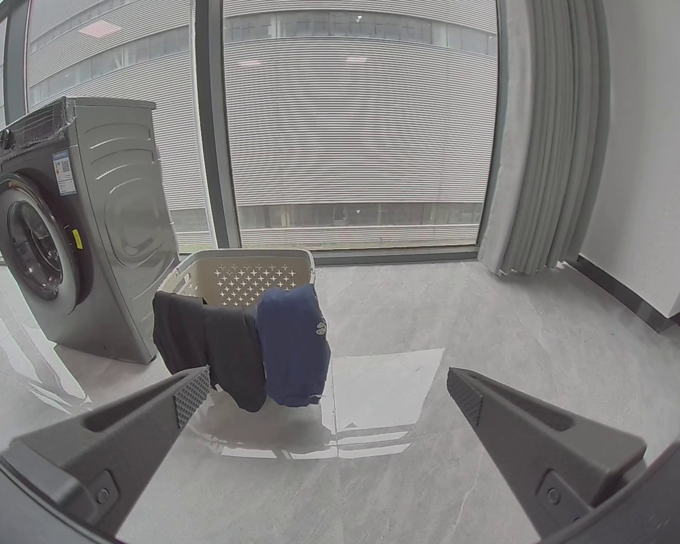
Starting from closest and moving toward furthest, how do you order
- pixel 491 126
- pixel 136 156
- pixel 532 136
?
pixel 136 156, pixel 532 136, pixel 491 126

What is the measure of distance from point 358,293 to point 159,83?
1.411 metres

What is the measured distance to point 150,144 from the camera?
2.194 feet

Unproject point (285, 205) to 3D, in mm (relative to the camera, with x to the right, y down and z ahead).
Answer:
(-282, -340, 1276)

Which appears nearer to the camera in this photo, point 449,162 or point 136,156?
point 136,156

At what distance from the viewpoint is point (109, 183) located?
0.513 m

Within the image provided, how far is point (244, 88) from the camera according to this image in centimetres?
95.9

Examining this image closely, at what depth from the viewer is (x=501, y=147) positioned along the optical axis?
45.86 inches

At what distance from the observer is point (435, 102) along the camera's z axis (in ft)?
3.564

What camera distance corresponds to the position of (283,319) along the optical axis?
51.0cm

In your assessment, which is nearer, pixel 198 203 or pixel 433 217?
pixel 198 203

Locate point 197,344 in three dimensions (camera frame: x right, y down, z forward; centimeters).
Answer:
(-31.4, 16.8, 52.1)

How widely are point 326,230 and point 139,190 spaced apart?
91.7cm

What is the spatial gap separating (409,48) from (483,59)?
0.437m

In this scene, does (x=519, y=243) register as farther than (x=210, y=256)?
Yes

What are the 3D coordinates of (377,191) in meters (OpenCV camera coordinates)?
(0.199, -0.416, 1.293)

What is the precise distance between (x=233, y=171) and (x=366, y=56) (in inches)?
33.74

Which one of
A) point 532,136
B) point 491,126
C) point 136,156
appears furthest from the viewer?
point 491,126

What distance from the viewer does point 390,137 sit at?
115.7 centimetres

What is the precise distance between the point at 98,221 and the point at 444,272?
1.449 metres

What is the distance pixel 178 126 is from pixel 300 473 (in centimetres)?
144.7

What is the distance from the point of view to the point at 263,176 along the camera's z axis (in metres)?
1.187

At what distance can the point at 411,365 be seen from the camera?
80.7cm
